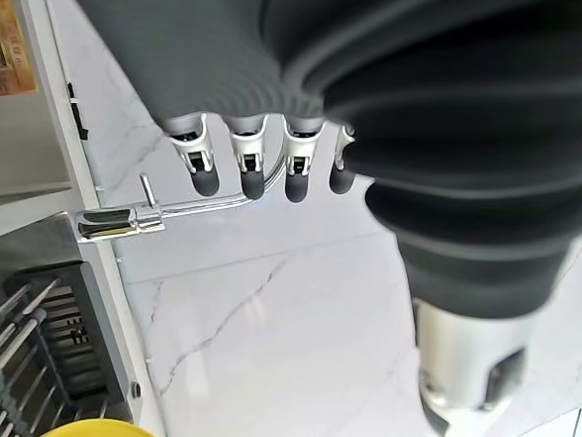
Measured from the camera, the farther of the point at [87, 212] and the point at [491, 110] is the point at [87, 212].
Checking the point at [152, 20] against the point at [291, 258], the farther from the camera turns out to be the point at [291, 258].
Checking the point at [143, 216] against the point at [463, 226], the one with less depth is the point at [463, 226].
